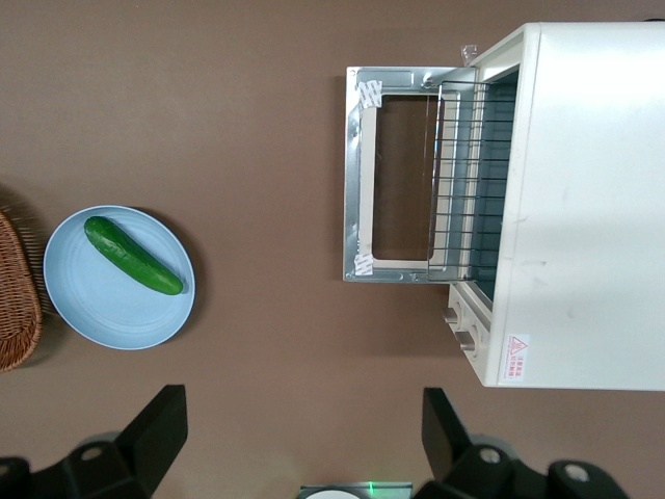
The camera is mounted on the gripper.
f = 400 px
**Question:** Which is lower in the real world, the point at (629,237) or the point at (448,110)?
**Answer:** Of the point at (629,237) and the point at (448,110), the point at (448,110) is lower.

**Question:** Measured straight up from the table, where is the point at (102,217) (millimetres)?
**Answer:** The point at (102,217) is 16 millimetres above the table.

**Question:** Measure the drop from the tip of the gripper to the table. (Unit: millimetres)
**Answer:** The fingertips are 448 millimetres off the table.

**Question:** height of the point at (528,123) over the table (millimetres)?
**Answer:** Measured up from the table, the point at (528,123) is at 208 millimetres.

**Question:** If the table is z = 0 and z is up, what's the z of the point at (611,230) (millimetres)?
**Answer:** The point at (611,230) is 209 millimetres above the table.

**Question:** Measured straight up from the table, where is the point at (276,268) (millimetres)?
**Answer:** Measured up from the table, the point at (276,268) is at 0 millimetres.

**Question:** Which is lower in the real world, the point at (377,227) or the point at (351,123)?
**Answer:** The one that's lower is the point at (377,227).

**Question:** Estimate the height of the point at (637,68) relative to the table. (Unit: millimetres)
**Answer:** Measured up from the table, the point at (637,68) is at 210 millimetres.

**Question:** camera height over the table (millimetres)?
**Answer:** The lens's height over the table is 584 millimetres.

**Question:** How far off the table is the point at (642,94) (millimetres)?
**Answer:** The point at (642,94) is 210 millimetres above the table.

